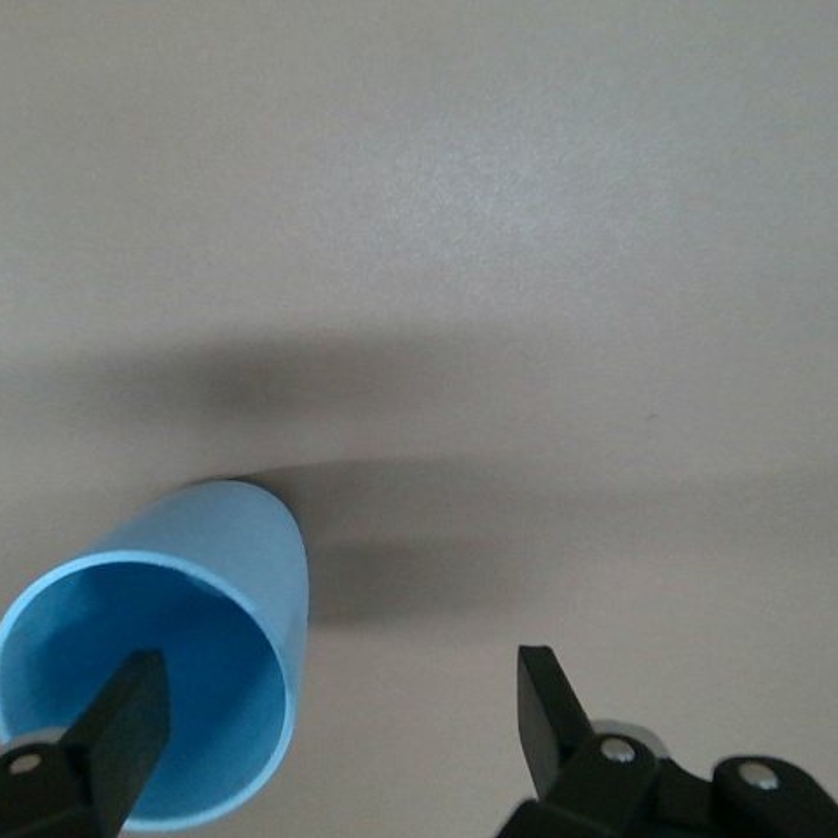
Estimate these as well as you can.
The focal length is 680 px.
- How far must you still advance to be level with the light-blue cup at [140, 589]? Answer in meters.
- 0.08m.
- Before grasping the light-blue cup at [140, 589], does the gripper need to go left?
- Yes.
